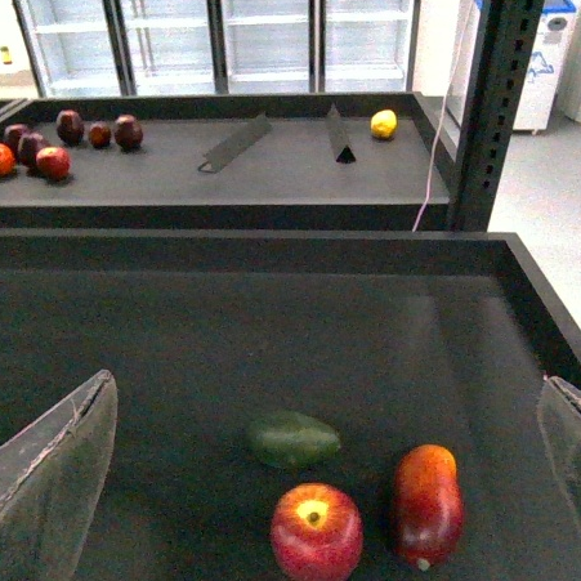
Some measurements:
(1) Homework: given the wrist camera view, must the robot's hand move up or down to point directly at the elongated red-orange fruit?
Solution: down
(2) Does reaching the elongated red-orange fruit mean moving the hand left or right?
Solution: right
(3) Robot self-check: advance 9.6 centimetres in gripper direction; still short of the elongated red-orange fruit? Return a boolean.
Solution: true
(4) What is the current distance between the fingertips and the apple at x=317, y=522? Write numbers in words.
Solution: thirty-eight centimetres
